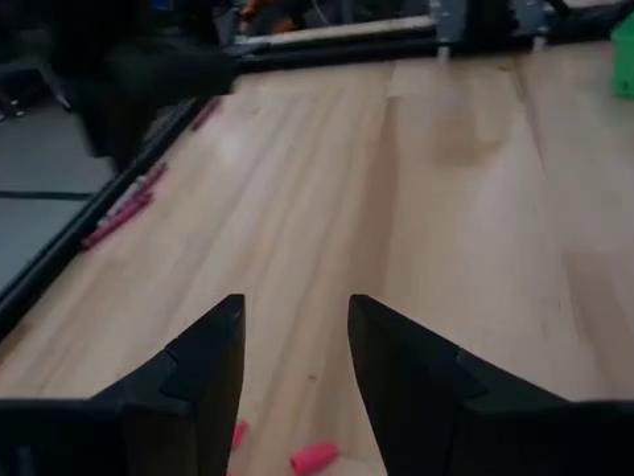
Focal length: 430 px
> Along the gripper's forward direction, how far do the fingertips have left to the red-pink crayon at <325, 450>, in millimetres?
68 mm
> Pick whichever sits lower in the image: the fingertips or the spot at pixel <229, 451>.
the spot at pixel <229, 451>
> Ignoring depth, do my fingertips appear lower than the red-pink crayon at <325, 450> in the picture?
no
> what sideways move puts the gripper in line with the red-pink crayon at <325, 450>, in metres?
right by 0.020 m
